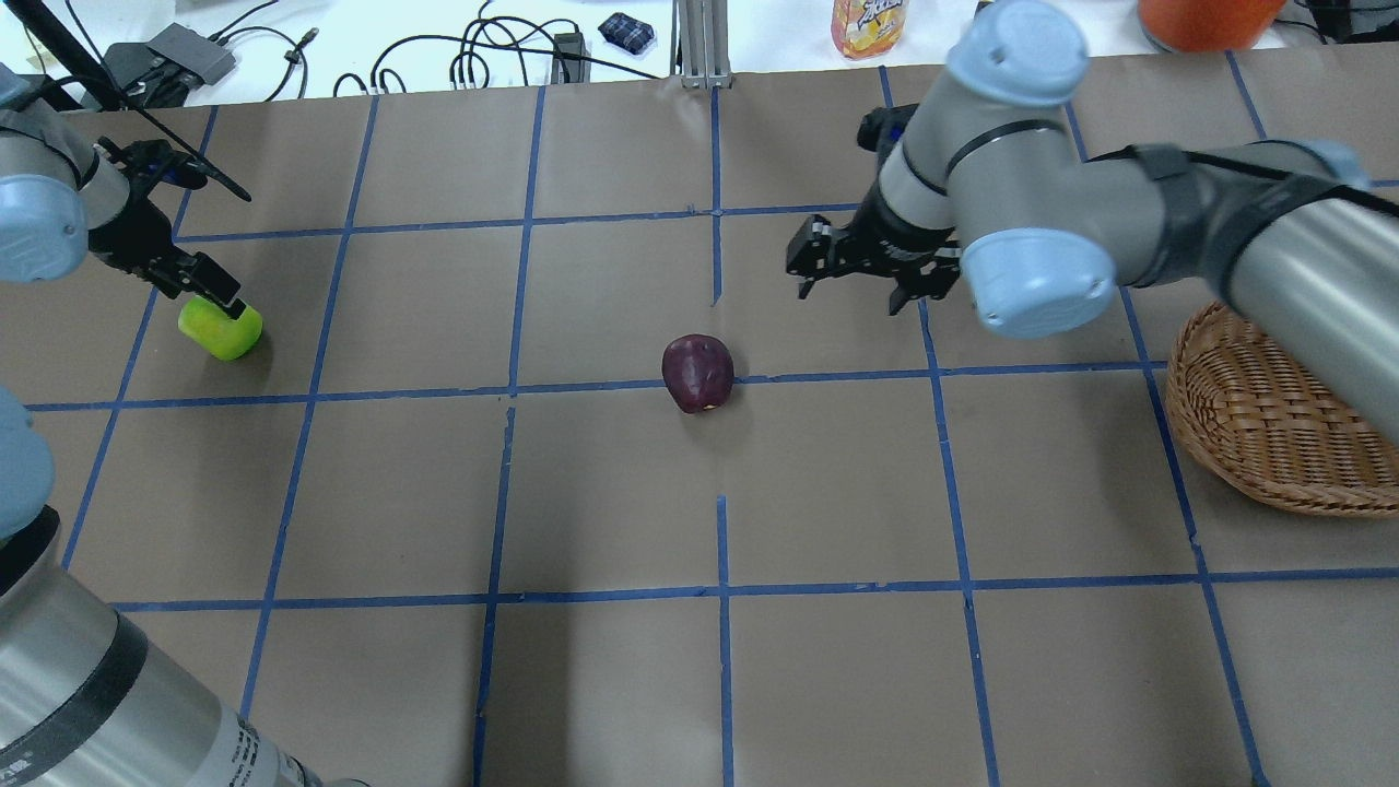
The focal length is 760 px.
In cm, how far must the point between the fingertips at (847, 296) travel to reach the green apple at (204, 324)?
71.7
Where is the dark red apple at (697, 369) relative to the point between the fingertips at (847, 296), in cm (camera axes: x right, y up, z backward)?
-14.6, -6.9, -7.4
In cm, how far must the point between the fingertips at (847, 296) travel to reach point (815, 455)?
18.8
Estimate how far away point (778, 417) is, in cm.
86.3
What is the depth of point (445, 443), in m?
0.871
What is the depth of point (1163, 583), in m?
0.769
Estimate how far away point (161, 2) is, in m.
1.327
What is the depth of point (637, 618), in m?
0.778
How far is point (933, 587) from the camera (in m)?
0.776
